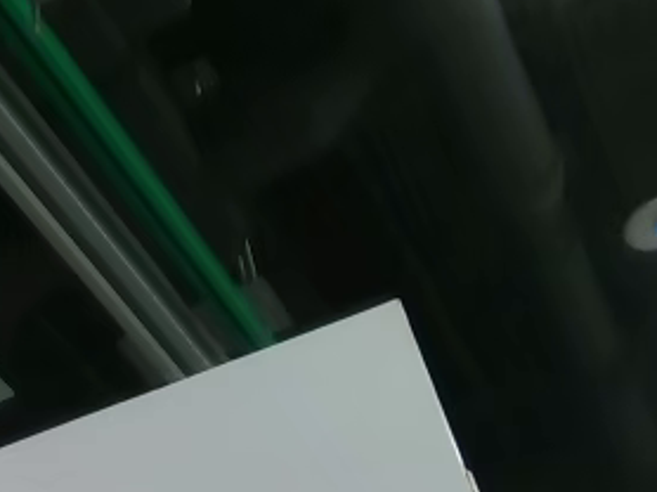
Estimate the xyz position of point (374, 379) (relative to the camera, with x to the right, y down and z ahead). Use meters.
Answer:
(0.035, 0.102, 1.107)

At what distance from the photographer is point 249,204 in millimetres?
3654

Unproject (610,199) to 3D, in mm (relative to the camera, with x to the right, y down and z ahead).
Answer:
(804, -134, 4207)

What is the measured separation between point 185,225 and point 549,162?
1.095 meters

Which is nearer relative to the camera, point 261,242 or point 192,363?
point 192,363

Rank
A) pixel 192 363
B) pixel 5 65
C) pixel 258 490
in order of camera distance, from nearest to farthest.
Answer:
pixel 258 490 → pixel 5 65 → pixel 192 363

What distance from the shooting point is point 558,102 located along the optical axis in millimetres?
3785

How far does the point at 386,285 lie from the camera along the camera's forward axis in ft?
13.446

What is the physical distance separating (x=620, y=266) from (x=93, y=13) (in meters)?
2.280

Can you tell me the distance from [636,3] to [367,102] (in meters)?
0.725

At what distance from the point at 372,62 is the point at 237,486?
2277mm

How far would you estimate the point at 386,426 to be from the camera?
1.076 meters

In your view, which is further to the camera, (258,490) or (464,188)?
(464,188)

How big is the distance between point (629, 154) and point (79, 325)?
1.632 metres

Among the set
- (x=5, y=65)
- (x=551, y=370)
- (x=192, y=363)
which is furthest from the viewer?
(x=551, y=370)

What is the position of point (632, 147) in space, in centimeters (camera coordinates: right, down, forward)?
(83.1, -27.2, 404.8)

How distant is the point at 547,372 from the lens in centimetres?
474.3

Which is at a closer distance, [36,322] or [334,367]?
[334,367]

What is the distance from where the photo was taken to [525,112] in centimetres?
347.4

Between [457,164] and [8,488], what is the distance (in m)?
2.708

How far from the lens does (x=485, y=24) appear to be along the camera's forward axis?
3.198 metres

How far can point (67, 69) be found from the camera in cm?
261.7

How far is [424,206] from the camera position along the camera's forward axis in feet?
12.701
